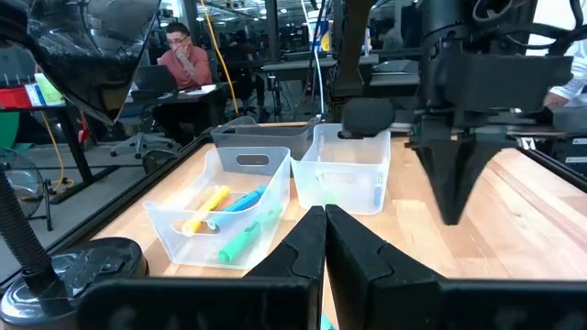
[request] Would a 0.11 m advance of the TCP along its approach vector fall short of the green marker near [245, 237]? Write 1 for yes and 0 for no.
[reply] 1
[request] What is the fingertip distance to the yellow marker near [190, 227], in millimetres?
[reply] about 249 mm
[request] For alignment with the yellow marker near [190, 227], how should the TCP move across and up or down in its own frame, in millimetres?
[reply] left: 125 mm / down: 114 mm
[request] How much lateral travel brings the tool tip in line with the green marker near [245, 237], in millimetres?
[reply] left: 66 mm
